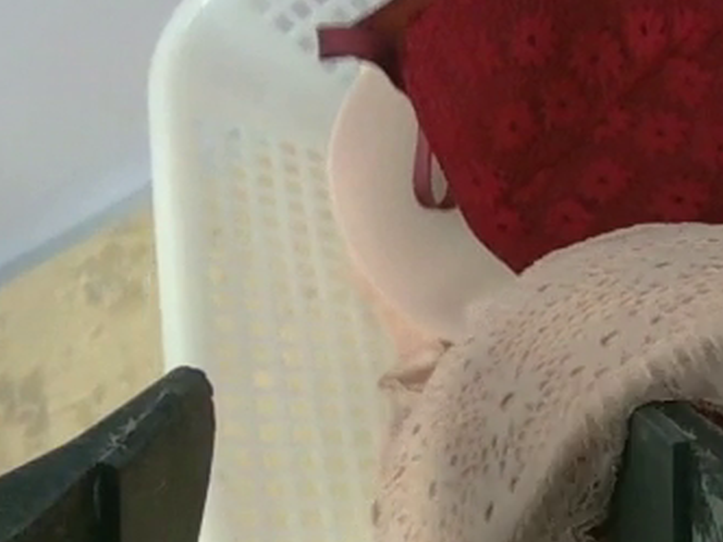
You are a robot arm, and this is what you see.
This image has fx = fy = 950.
* **the surface at (92, 210) camera distance:** 612 millimeters.
* **the surface at (373, 131)–the surface at (258, 419) distance:** 124 millimeters.
* **the surface at (125, 503) depth:** 104 millimeters.
* **front-most of the surface at (234, 425), the surface at (687, 173):** The surface at (687, 173).
